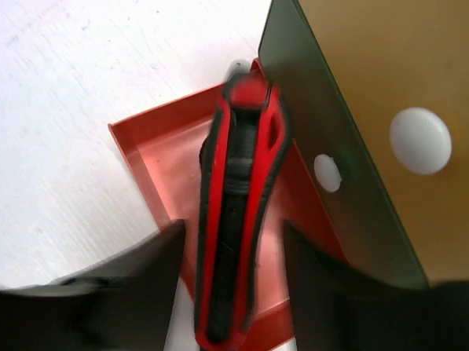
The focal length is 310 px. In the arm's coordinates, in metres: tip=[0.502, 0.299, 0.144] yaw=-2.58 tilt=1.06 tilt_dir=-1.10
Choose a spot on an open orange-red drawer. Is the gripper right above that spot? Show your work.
Open orange-red drawer: pixel (130, 140)
Where the gripper would land: (233, 227)
Offset right in the image ~ -0.072 m
Offset up in the image ~ 0.073 m
Image right, in the arm's axes = (cos(yaw), sin(yaw)) = (cos(-2.58), sin(-2.58)) = (-0.846, -0.533)
Image up, in the arm's axes = (-sin(yaw), cos(yaw)) = (0.533, -0.846)
Move = offset right * image right + offset up * image up = -0.072 * (-0.846, -0.533) + 0.073 * (0.533, -0.846) = (0.100, -0.023) m
Target = tip + move = (0.502, 0.299) + (0.100, -0.023) = (0.602, 0.276) m
Length of the move = sqrt(0.100**2 + (-0.023)**2) = 0.103 m
Lined up (within 0.02 m)? 0.103 >= 0.02, so no
